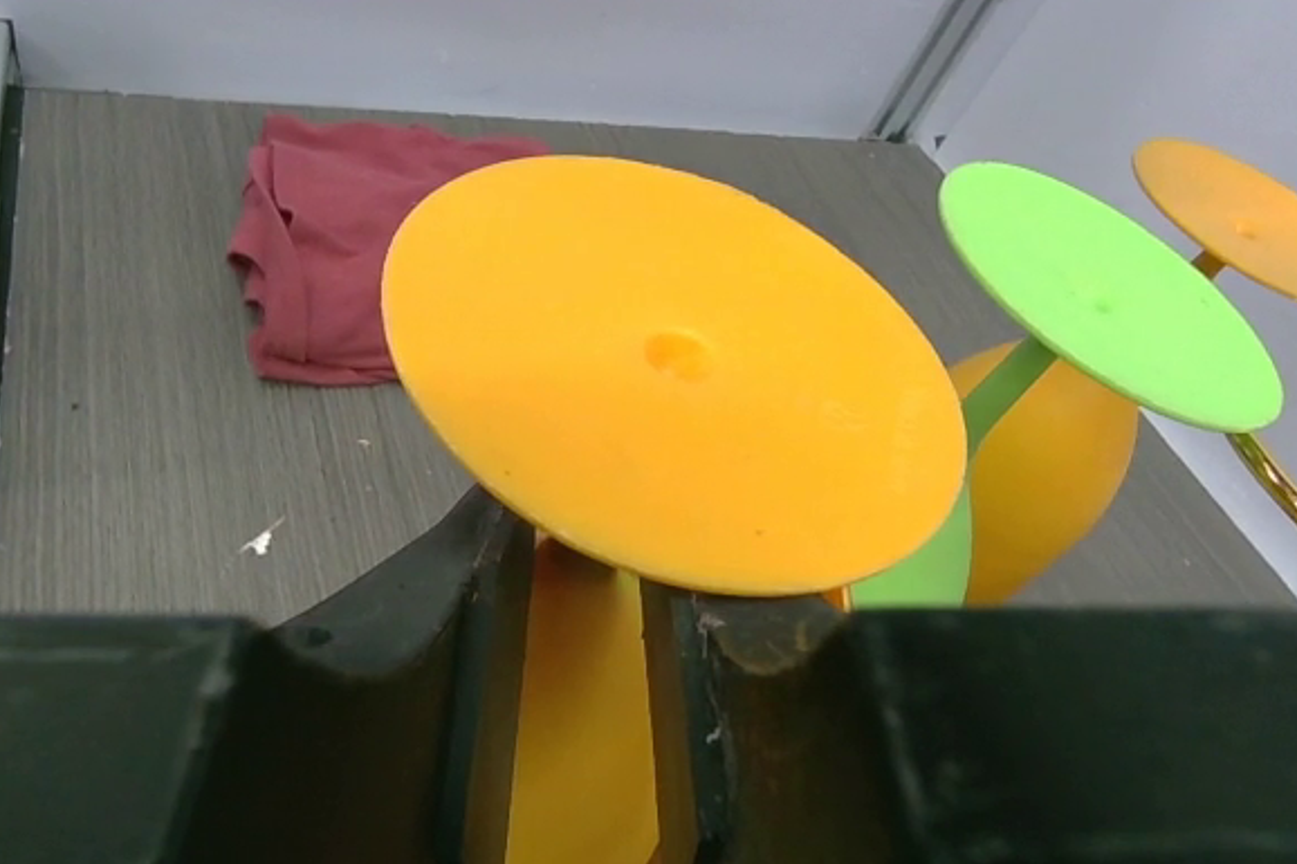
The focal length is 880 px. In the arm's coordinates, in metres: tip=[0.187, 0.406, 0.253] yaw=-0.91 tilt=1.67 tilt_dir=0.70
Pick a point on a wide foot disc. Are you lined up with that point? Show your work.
Wide foot disc: at (676, 373)
Where the gripper would land if it went straight down: (583, 476)
Offset right in the picture ≈ -0.002 m
Offset up in the picture ≈ -0.019 m, ignoring height (the point only appears above the landing spot because of the viewpoint)
Picture right, in the arm's axes = (cos(yaw), sin(yaw)) = (cos(-0.91), sin(-0.91)) = (0.614, -0.790)
Picture up, in the arm's axes = (-sin(yaw), cos(yaw)) = (0.790, 0.614)
Move = offset right × picture right + offset up × picture up = -0.002 × (0.614, -0.790) + (-0.019) × (0.790, 0.614) = (-0.016, -0.010) m
New position = tip + move = (0.187, 0.406) + (-0.016, -0.010) = (0.171, 0.396) m
Length of the move = √((-0.016)² + (-0.010)²) = 0.019 m
Lined up (within 0.02 m)? 0.019 < 0.02, so yes
